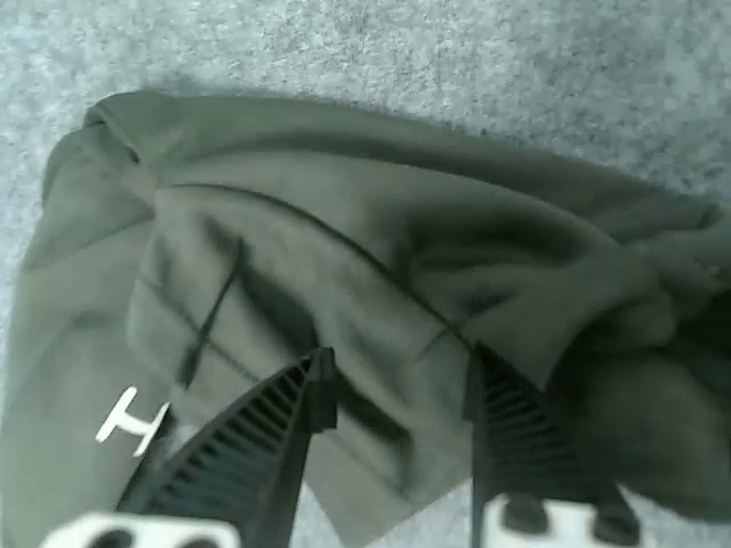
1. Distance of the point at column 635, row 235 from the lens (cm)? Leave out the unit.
13.5
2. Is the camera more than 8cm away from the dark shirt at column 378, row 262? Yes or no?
yes
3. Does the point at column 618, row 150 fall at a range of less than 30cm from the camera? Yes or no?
yes
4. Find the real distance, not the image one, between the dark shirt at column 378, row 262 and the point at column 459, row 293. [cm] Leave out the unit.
2.4
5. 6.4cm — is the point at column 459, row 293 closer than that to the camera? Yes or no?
no
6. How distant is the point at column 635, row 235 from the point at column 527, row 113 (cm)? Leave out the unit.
4.8
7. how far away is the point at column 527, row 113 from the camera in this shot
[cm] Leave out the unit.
15.4
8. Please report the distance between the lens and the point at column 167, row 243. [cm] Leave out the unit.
15.7
